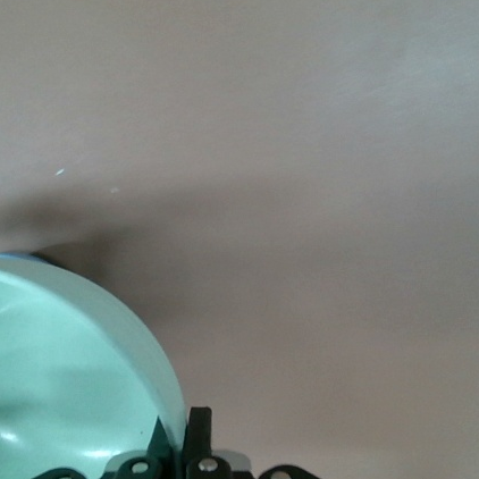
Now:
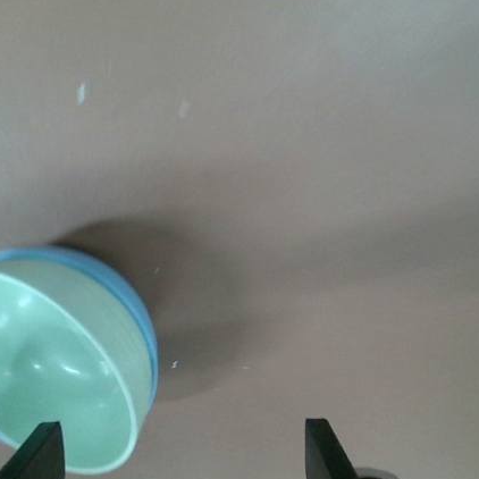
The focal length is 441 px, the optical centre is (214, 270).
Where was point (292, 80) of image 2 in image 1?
[177, 177]
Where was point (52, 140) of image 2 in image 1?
[43, 187]
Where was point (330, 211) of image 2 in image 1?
[195, 254]
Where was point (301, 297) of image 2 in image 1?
[176, 303]
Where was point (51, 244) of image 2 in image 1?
[34, 246]
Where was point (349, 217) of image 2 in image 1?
[205, 259]
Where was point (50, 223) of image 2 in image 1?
[35, 233]
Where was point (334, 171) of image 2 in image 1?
[198, 232]
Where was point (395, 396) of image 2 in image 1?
[230, 376]
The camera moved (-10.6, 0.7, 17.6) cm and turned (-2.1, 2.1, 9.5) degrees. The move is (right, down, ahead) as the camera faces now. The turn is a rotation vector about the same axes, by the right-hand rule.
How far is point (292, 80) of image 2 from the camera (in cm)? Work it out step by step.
In image 1: (177, 177)
Lens distortion: small
With the camera's turn undone = (177, 177) rotated by (2.1, -2.1, -9.5) degrees = (144, 168)
Shift in x = 144 − 292 = -148 px
Pixels from centre = 144 − 214 = -70 px
Depth = (focal length × move right − pixels from centre × move ahead) ÷ shift = (441 × (-10.6) − (-70) × 17.6) ÷ (-148) = (-4674.6 − (-1232)) ÷ (-148) = -3442.6 ÷ (-148) = 23.3 cm
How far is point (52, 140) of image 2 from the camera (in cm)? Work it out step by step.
In image 1: (43, 187)
Lens distortion: small
With the camera's turn undone = (43, 187) rotated by (2.1, -2.1, -9.5) degrees = (10, 200)
Shift in y = 200 − 140 = 60 px
Pixels from centre = 200 − 270 = -70 px
Depth = (focal length × move down − pixels from centre × move ahead) ÷ shift = (441 × 0.7 − (-70) × 17.6) ÷ 60 = (308.7 − (-1232)) ÷ 60 = 1540.7 ÷ 60 = 25.7 cm
